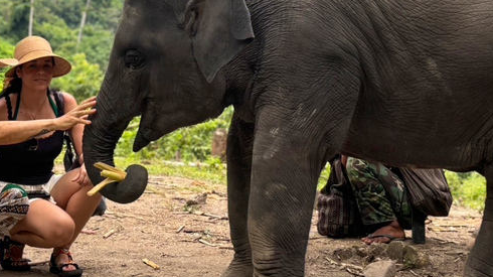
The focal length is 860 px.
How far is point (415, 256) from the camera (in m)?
4.727
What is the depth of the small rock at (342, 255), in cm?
498.4
